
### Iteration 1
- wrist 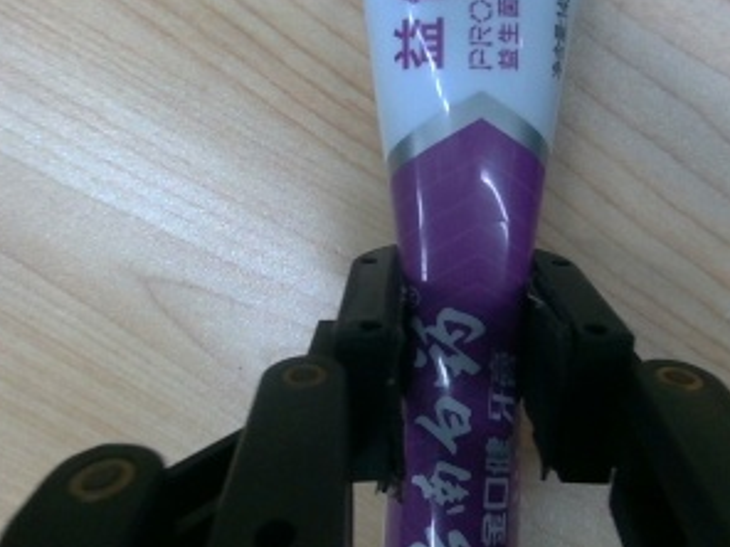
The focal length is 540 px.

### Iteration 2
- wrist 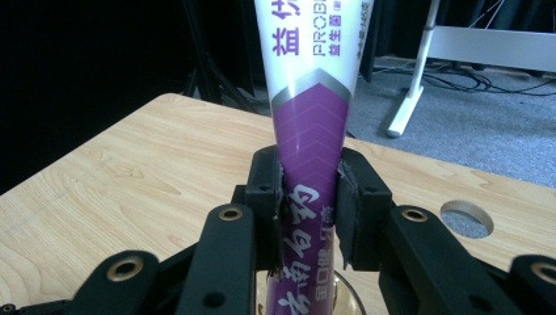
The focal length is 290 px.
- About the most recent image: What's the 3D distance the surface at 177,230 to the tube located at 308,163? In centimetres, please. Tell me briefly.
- Looks like 28.1 centimeters.
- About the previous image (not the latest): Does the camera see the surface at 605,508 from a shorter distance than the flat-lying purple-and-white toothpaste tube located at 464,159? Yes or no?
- No.
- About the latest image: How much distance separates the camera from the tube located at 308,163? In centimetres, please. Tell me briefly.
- Close to 8.6 centimeters.
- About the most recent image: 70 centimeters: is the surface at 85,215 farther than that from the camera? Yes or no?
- No.
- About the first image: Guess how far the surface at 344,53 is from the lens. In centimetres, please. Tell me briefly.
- Around 10.8 centimeters.
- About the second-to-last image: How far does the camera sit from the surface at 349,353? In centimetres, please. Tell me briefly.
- I'd estimate 7.4 centimeters.
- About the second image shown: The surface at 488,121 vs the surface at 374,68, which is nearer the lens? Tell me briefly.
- The surface at 488,121 is closer to the camera.
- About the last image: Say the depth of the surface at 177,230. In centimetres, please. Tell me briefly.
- Estimated at 32.5 centimeters.
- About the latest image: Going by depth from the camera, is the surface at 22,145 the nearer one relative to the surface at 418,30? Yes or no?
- Yes.
